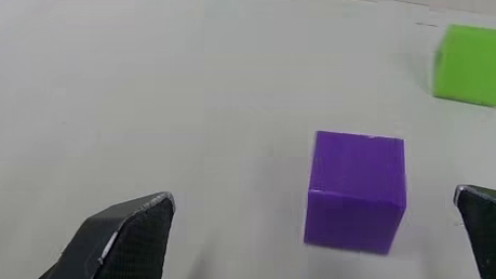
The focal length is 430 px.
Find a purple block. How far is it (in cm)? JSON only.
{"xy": [354, 189], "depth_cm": 11.5}
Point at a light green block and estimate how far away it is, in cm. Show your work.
Position in the image: (477, 65)
Opposite edges: (468, 103), (482, 28)
Size in the image = √((482 − 468)² + (103 − 28)²) = 76 px
True size ≈ 3.2 cm
Depth = focal length × true size ÷ size in the image = 430 × 3.2 ÷ 76 = 18.1 cm
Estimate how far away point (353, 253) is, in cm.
13.1
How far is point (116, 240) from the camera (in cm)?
7.0
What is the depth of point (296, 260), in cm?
12.8
